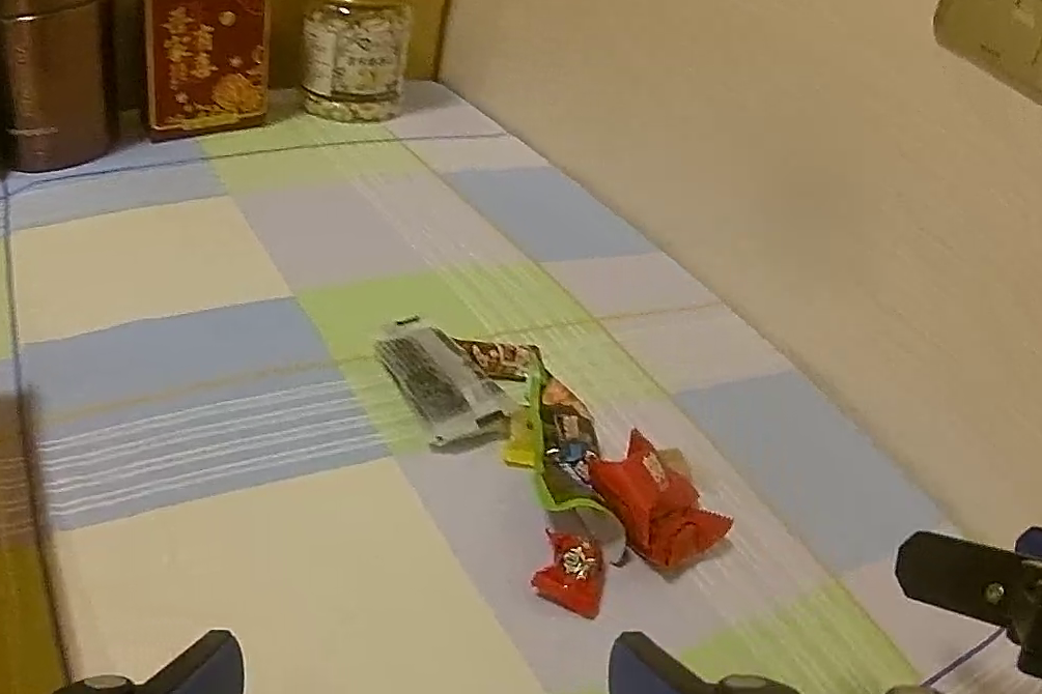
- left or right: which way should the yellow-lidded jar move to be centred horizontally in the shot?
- Right
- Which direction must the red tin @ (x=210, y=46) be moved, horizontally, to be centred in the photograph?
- Right
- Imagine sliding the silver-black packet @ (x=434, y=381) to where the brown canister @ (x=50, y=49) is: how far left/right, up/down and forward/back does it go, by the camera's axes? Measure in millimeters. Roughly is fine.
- 299 mm to the left, 282 mm up, 100 mm forward
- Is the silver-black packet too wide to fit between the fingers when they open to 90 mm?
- No
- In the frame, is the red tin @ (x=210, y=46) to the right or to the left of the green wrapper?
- Left
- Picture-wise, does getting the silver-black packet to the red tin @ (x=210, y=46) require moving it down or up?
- Up
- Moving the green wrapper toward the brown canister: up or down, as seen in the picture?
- Up
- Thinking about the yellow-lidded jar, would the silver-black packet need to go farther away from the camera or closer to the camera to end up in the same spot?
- Farther
